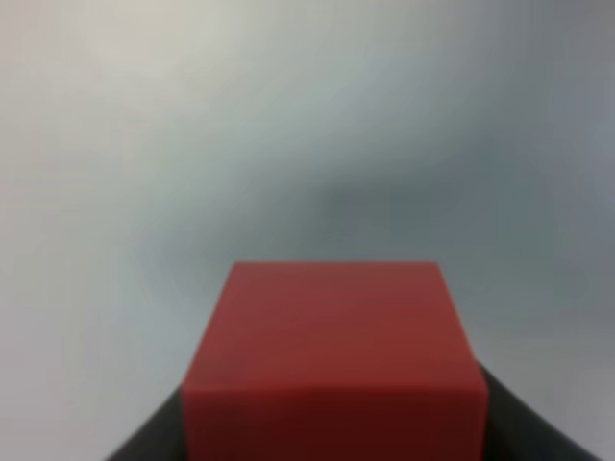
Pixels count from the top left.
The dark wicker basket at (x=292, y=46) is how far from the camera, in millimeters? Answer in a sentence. I can't find the dark wicker basket in this picture.
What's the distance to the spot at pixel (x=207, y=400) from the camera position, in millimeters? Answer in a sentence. The scene depth at the spot at pixel (x=207, y=400) is 84 millimetres.
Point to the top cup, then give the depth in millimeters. I can't spot any top cup.
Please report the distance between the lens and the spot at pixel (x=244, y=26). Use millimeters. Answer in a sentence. The z-distance from the camera to the spot at pixel (x=244, y=26) is 137 millimetres.
